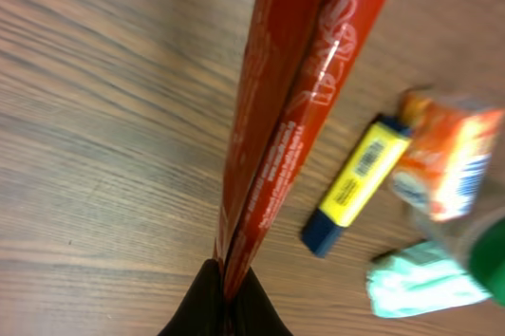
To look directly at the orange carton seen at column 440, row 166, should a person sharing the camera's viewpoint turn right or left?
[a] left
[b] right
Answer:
b
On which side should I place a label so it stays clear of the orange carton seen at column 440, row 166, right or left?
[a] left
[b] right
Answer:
a
